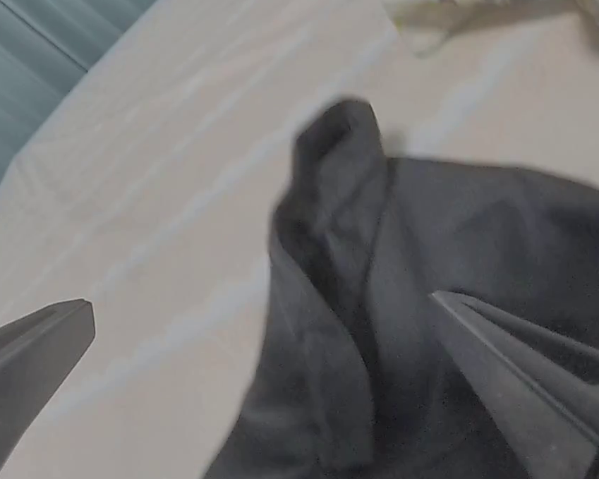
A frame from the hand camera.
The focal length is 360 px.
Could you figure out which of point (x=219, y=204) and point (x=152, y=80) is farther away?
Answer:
point (x=152, y=80)
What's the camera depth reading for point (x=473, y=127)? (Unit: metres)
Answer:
0.138
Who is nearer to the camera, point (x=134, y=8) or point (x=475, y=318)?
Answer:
point (x=475, y=318)
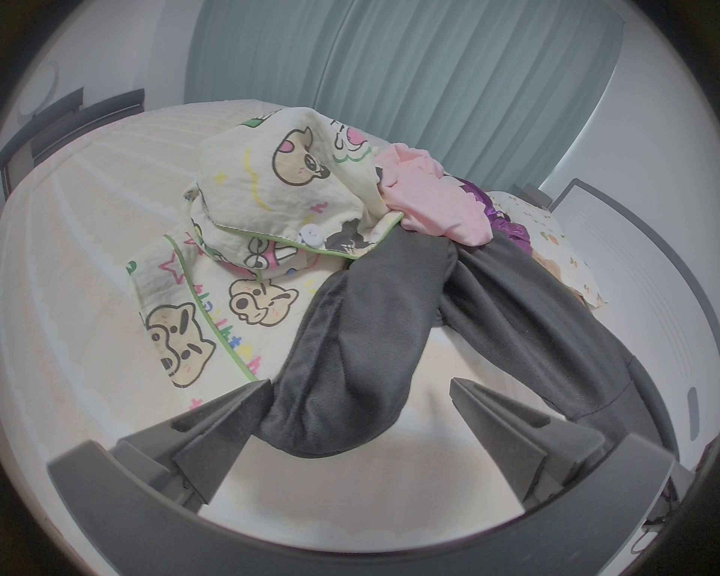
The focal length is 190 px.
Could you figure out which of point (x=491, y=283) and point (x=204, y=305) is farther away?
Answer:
point (x=491, y=283)
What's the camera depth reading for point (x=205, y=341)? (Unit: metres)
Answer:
0.093
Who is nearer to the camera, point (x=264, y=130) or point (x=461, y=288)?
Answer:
point (x=264, y=130)
